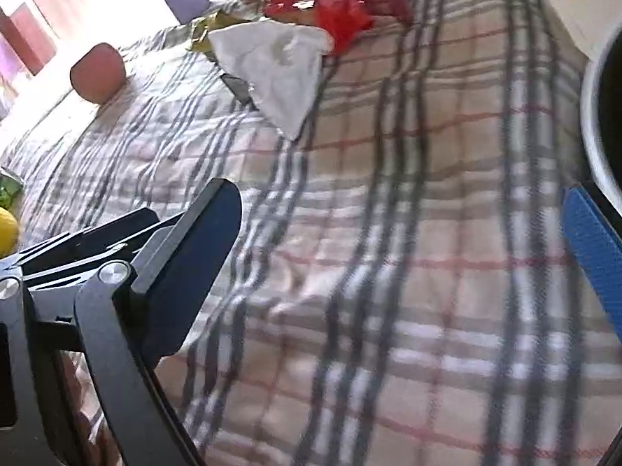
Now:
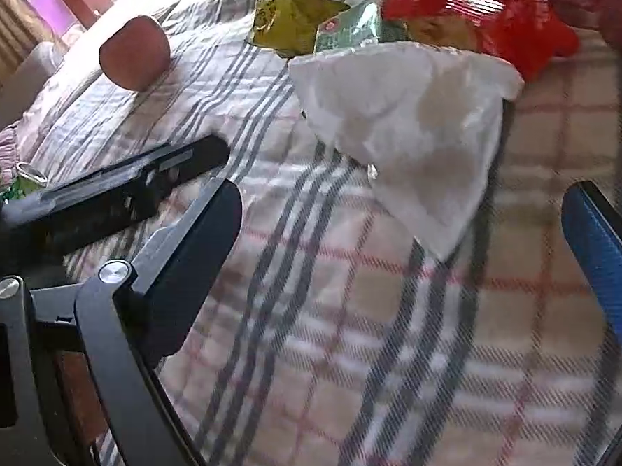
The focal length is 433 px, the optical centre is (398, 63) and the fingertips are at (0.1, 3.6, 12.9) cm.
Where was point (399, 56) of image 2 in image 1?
[261, 26]
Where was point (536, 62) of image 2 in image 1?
[349, 33]
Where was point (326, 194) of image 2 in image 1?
[234, 125]
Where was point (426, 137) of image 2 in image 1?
[275, 64]
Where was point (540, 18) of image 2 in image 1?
[351, 9]
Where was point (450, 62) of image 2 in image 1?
[288, 28]
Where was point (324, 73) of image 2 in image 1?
[226, 34]
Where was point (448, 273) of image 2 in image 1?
[295, 146]
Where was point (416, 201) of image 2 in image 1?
[274, 103]
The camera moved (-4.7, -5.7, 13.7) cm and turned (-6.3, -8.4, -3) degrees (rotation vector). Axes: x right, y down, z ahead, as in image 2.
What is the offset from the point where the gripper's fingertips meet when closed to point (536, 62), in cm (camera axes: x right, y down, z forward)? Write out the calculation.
In image 1: (349, 33)
Lens distortion: small
Without the rotation = (349, 33) rotated by (6.3, 8.4, 3) degrees = (415, -16)
Parallax in x = 415 - 536 = -121 px
Pixels from centre = 415 - 398 = 17 px
Depth = (focal length * move right - pixels from centre * move ahead) / parallax = (433 * (-4.7) - 17 * 13.7) / (-121) = (-2035.1 - 232.9) / (-121) = -2268 / (-121) = 18.7 cm
Right of the camera ~ 6.2 cm
Down from the camera ~ 0.0 cm
Offset = (right, down, depth) - fingertips = (6.2, 0.0, 18.7) - (0.1, 3.6, 12.9) = (6.1, -3.6, 5.8) cm
If I closed now, would that point be between the fingertips? no
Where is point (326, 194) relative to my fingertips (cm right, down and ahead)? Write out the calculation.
In image 1: (234, 125)
Lens distortion: small
Without the rotation = (234, 125) rotated by (6.3, 8.4, 3) degrees = (303, 69)
Parallax in y = 69 - 194 = -125 px
Pixels from centre = 69 - 63 = 6 px
Depth = (focal length * move down - pixels from centre * move ahead) / parallax = (433 * (-5.7) - 6 * 13.7) / (-125) = (-2468.1 - 82.2) / (-125) = -2550.3 / (-125) = 20.4 cm
Right of the camera ~ -3.5 cm
Down from the camera ~ 6.4 cm
Offset = (right, down, depth) - fingertips = (-3.5, 6.4, 20.4) - (0.1, 3.6, 12.9) = (-3.6, 2.8, 7.5) cm
If I closed now, would that point be between the fingertips? no
